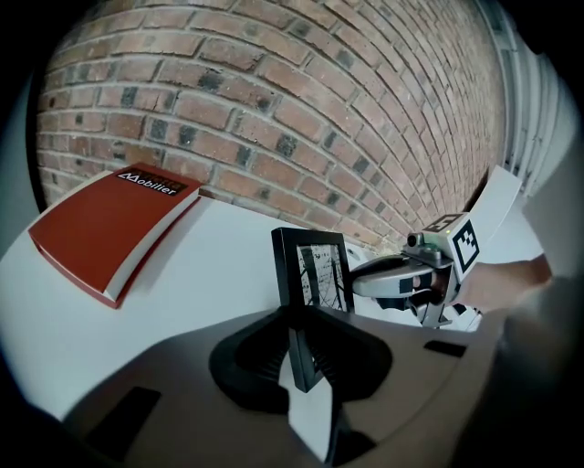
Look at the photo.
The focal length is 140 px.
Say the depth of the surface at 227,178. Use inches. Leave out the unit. 10.7
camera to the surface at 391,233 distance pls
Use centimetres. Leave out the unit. 54.9
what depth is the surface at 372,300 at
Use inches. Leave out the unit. 11.3
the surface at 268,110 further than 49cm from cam No.
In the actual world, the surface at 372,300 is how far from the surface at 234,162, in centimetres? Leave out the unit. 44.1
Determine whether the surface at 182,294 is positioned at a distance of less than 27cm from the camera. Yes.
